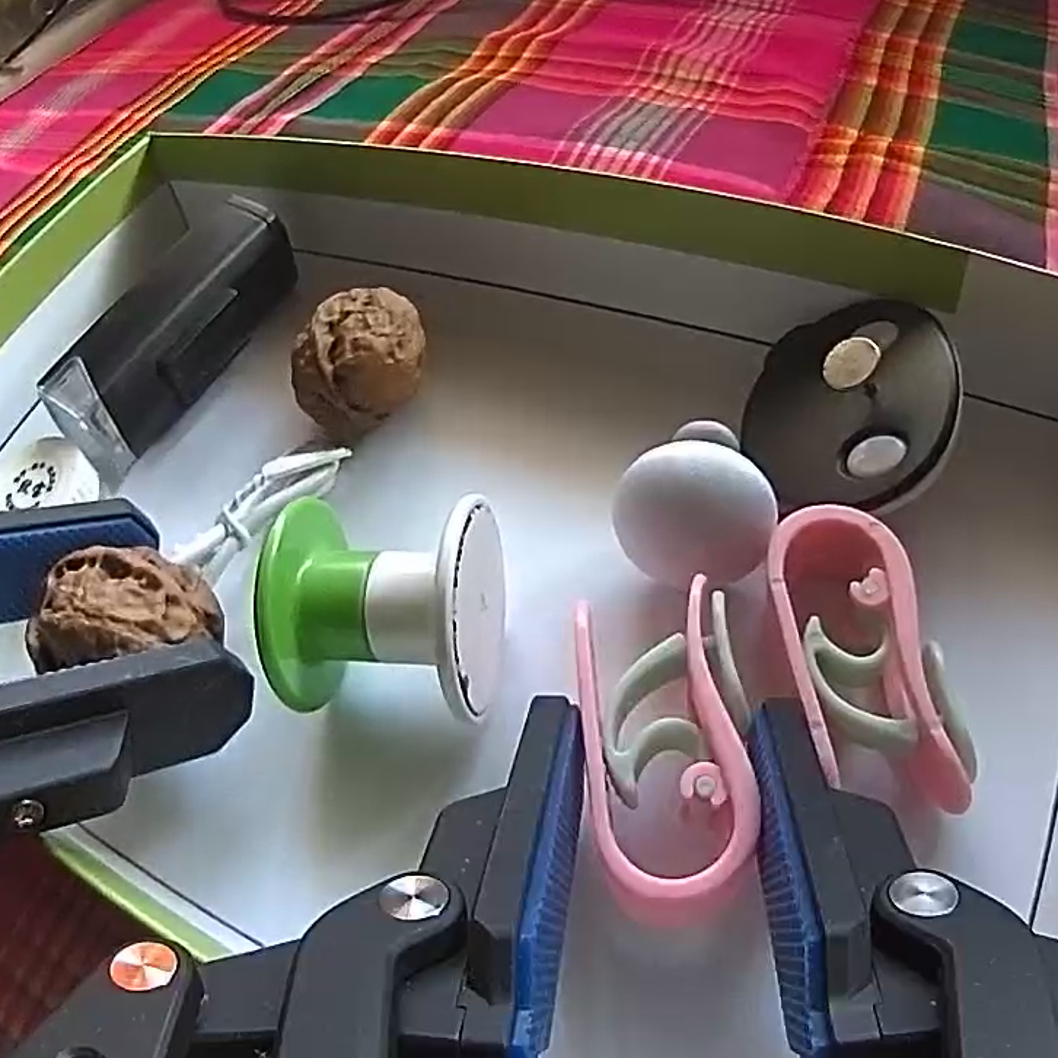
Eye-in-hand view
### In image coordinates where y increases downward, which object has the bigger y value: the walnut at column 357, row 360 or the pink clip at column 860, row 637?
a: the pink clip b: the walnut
a: the pink clip

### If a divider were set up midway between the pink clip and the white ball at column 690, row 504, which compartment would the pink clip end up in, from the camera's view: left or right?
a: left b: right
b: right

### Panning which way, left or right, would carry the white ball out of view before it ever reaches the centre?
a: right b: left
b: left

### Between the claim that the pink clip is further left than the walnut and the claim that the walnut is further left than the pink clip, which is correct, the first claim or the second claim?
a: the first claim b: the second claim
b: the second claim

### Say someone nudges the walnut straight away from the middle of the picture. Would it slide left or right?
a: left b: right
a: left

